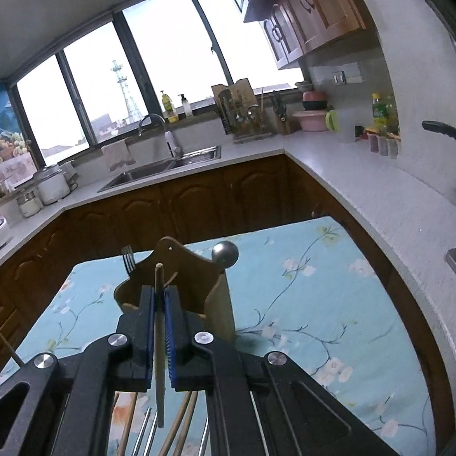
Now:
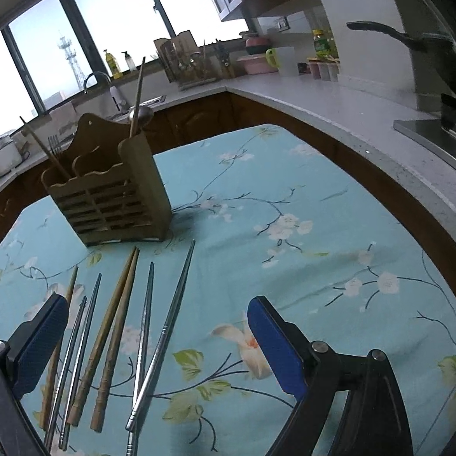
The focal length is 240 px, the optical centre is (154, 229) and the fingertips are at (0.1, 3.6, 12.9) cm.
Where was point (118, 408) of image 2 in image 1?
out of view
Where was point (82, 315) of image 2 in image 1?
[147, 423]
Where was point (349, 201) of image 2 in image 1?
[388, 344]
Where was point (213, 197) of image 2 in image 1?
[274, 323]
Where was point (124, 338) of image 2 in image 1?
[185, 451]
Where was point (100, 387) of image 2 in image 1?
out of view
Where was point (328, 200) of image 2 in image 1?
[372, 342]
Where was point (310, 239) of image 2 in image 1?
[346, 387]
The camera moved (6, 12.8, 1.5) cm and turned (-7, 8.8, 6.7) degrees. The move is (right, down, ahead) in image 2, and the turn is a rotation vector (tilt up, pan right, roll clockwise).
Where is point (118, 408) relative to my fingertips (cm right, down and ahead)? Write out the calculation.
Same point in image 1: out of view, so can't triangulate
Depth by eye: about 14.8 cm
Right of the camera: about -2.8 cm
Down from the camera: about 14.1 cm
From the fingertips = (right, down, depth) - fingertips = (-2.8, 14.1, 14.8) - (0.1, 3.6, 12.9) = (-2.9, 10.5, 1.9) cm
If I closed now, would that point be between the fingertips? no
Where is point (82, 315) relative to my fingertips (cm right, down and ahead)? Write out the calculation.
Same point in image 1: (147, 423)
Lens distortion: too large to triangulate
Depth by eye: about 24.5 cm
Right of the camera: about -8.0 cm
Down from the camera: about 9.5 cm
From the fingertips = (right, down, depth) - fingertips = (-8.0, 9.5, 24.5) - (0.1, 3.6, 12.9) = (-8.1, 5.9, 11.6) cm
If I closed now, would that point be between the fingertips? no
